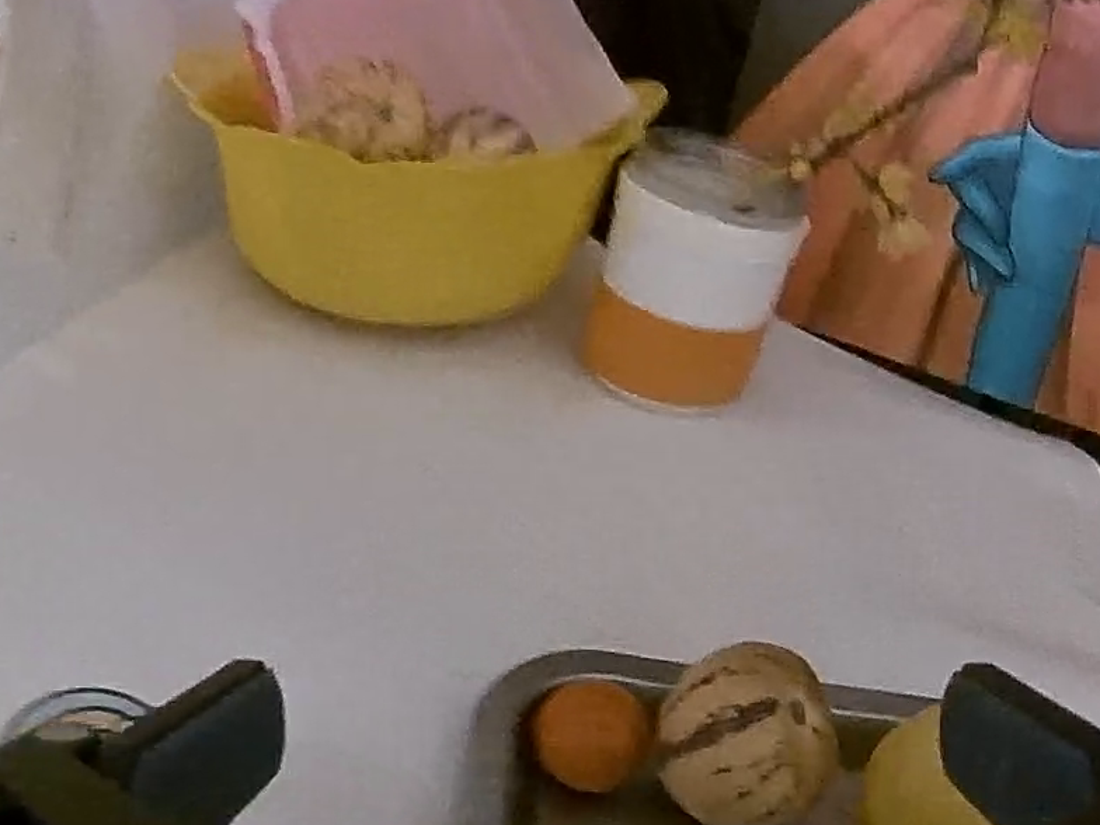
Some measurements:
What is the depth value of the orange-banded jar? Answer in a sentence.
I'd say 409 mm.

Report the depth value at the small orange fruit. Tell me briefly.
Maybe 255 mm.

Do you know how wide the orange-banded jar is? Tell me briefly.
Maybe 75 mm.

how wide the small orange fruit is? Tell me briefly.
30 mm wide.

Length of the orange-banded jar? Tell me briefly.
Maybe 117 mm.

